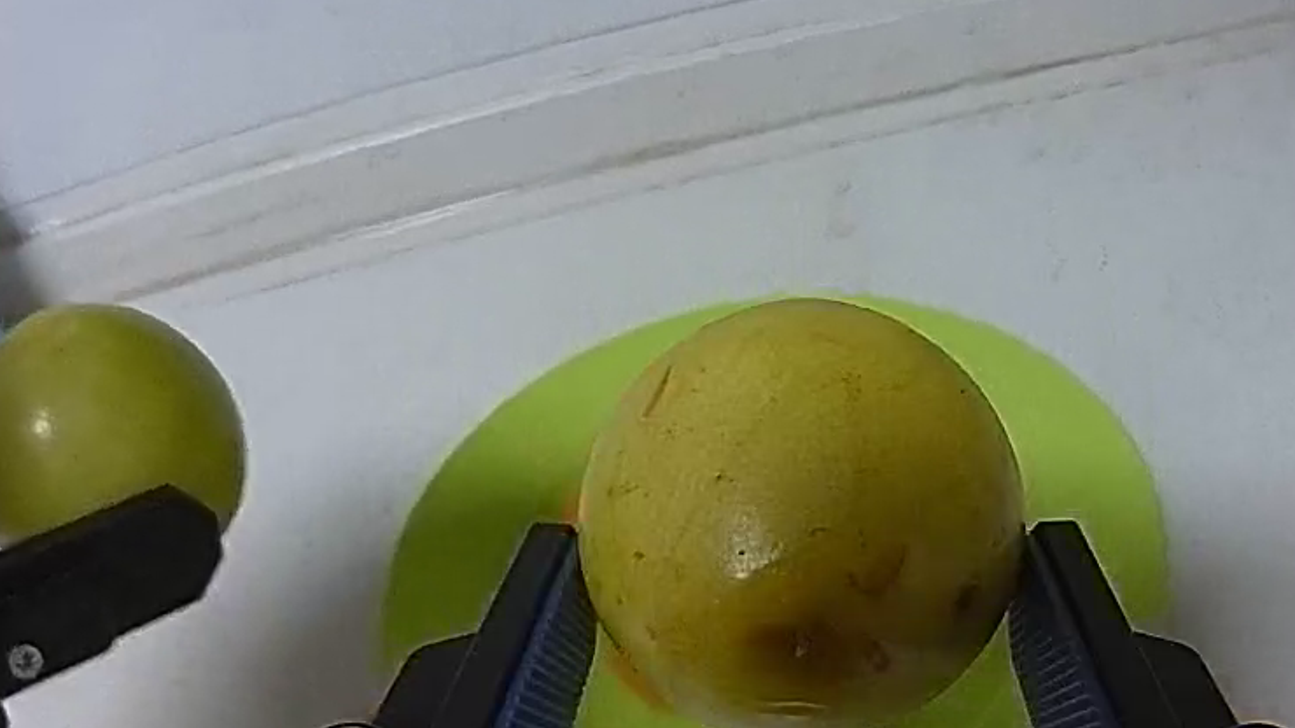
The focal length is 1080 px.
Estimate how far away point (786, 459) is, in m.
0.100
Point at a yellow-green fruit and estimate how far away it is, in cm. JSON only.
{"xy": [800, 501], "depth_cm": 9.8}
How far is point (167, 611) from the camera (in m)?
0.130
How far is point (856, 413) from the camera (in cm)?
10.2
